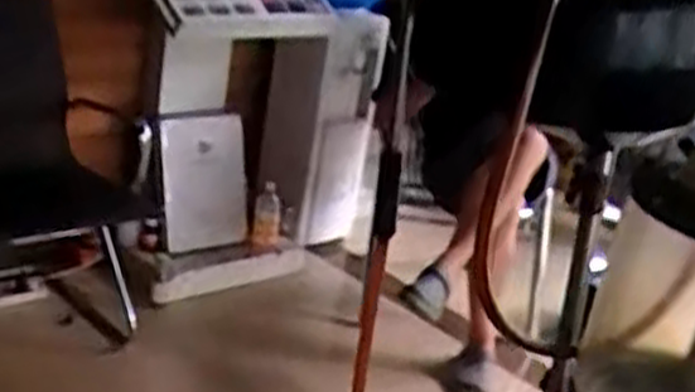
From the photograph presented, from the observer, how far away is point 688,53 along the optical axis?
1216 mm

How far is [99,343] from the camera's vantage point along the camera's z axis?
9.313ft

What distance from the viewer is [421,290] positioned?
2.967 m

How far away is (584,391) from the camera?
1177 millimetres

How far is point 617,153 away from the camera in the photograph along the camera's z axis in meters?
1.280

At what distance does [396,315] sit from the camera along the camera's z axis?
9.728ft

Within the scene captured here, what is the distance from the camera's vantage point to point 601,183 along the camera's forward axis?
1279 mm

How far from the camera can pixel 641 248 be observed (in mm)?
1196

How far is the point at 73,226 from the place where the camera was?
247.4 cm

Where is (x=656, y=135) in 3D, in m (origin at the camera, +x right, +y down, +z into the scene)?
(0.382, -0.074, 1.267)

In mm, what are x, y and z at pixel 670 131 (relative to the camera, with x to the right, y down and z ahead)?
(397, -78, 1262)

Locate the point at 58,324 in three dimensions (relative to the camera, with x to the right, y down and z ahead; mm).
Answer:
(-849, 378, 2838)
